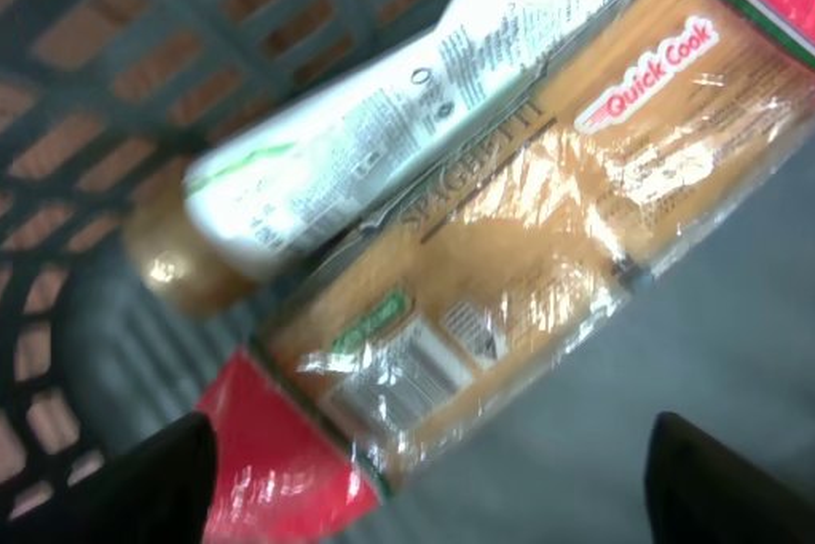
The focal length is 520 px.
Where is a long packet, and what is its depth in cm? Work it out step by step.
Position in the image: (482, 273)
Edge pixels: (475, 134), (621, 305)
Span in the image = √((621 - 475)² + (305 - 134)²) = 225 px
Physical span ≈ 7.0 cm
Depth = focal length × physical span / span in the image = 520 × 7.0 / 225 = 16.2 cm
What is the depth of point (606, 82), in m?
0.155
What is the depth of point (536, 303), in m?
0.159
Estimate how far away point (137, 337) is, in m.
0.215
